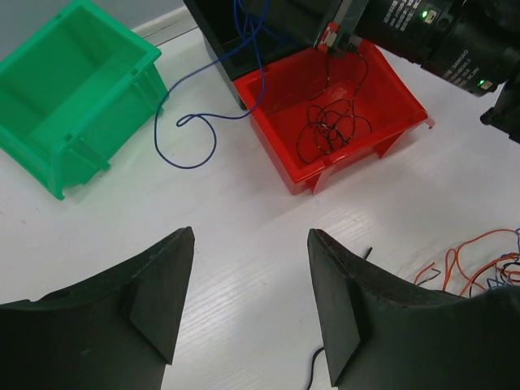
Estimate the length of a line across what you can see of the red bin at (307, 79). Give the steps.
Actual span ≈ 12.6 cm
Edges: (302, 51), (362, 158)
Span in the image = √((362 − 302)² + (158 − 51)²) = 123 px
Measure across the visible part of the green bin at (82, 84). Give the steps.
Actual span ≈ 18.0 cm
Edges: (15, 159), (130, 32)
Span in the image = √((130 − 15)² + (159 − 32)²) = 171 px
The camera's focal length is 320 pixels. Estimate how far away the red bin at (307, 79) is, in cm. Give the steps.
Distance from the camera = focal length × actual span ÷ span in the image = 320 × 12.6 ÷ 123 = 32.8 cm
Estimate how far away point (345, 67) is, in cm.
36.4
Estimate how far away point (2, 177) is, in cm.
36.6
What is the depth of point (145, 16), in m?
0.419
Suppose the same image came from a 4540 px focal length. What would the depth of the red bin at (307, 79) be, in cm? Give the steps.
Distance from the camera = focal length × actual span ÷ span in the image = 4540 × 12.6 ÷ 123 = 465.1 cm
